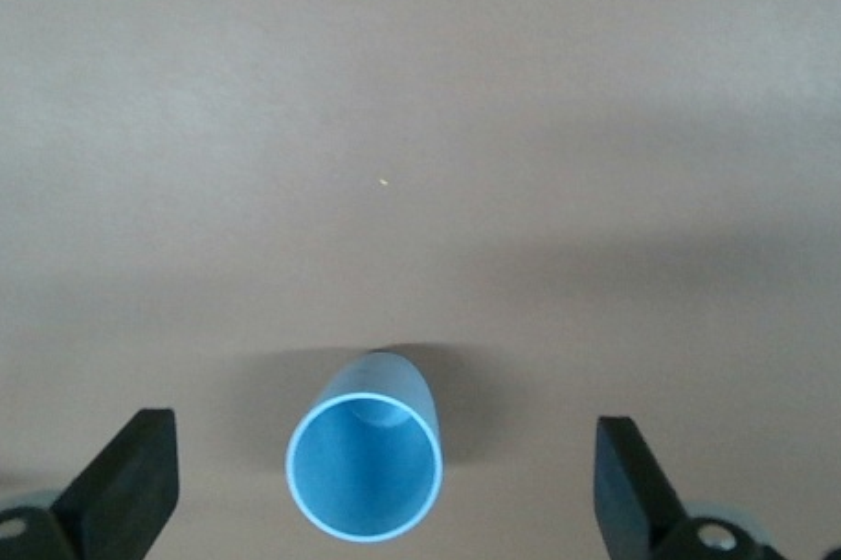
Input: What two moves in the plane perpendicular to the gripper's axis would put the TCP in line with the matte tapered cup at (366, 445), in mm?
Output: 31 mm to the left; 124 mm down.
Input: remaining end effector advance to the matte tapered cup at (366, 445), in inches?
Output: 10.7 in.
